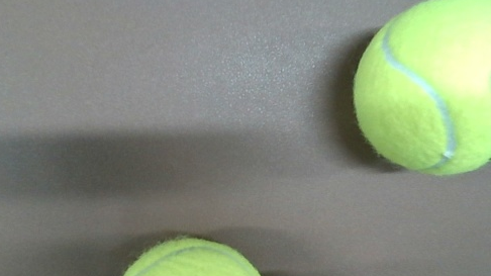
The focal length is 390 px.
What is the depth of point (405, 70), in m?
0.133
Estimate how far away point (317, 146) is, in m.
0.186
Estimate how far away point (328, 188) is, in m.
0.189
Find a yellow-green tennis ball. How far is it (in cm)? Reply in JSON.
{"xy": [453, 83], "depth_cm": 12.5}
